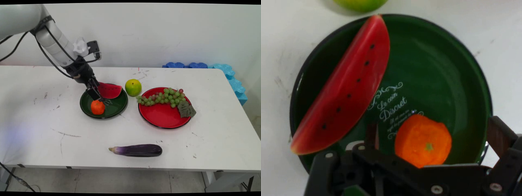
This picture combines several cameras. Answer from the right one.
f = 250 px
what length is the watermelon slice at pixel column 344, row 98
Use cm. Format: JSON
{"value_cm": 14.4}
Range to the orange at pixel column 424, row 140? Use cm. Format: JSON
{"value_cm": 25.0}
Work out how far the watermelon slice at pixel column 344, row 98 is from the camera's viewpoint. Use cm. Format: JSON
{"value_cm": 24.6}
